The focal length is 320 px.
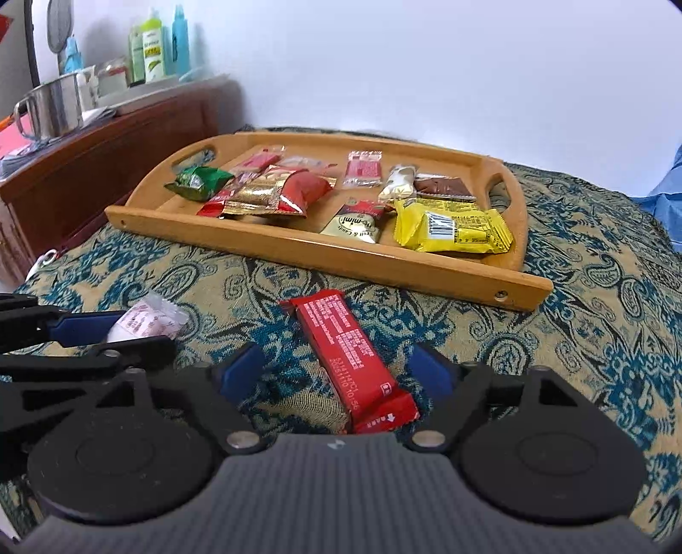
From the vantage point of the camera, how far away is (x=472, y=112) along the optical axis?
0.493 metres

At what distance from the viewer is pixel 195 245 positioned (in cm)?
23.9

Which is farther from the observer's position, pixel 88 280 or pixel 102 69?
pixel 102 69

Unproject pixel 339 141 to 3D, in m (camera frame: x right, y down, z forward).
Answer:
(0.002, -0.174, 0.398)

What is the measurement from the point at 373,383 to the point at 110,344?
0.126 meters

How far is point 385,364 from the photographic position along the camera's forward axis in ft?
0.474

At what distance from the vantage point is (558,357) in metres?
0.152

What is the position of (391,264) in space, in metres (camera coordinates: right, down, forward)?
(0.031, -0.005, 0.187)

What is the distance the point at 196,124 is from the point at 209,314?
0.503m

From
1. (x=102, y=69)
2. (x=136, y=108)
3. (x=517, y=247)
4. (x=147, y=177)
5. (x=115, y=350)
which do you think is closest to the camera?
(x=115, y=350)

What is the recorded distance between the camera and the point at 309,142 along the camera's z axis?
41.0 centimetres

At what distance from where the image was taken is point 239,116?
649 millimetres

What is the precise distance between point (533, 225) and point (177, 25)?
76.6cm

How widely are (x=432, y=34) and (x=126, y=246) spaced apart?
0.567 m

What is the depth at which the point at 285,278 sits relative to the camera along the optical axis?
0.209m

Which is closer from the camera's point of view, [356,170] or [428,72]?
[356,170]

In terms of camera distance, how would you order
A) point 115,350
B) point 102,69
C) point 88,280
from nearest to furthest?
point 115,350
point 88,280
point 102,69

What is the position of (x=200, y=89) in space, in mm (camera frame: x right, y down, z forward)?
(-268, -357, 504)

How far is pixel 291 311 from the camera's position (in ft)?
0.604

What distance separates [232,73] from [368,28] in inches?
12.60

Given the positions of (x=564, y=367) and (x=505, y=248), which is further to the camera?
(x=505, y=248)

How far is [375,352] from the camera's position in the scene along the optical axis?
0.149 m

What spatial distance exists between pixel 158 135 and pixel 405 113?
0.447 metres
